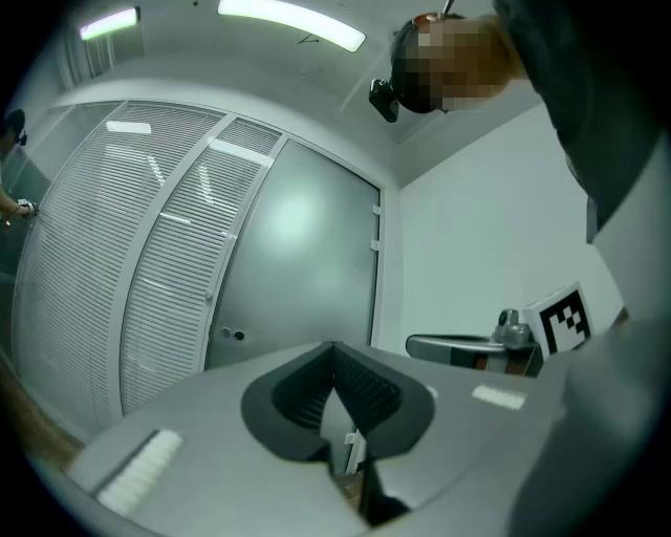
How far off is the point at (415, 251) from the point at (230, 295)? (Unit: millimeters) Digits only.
1099
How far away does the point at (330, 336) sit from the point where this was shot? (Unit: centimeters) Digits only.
76.3
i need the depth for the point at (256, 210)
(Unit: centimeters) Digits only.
71.7
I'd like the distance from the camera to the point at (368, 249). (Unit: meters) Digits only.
1.013
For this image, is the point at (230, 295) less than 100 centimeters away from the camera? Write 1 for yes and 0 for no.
1
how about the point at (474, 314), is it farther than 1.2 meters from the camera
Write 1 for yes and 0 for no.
0
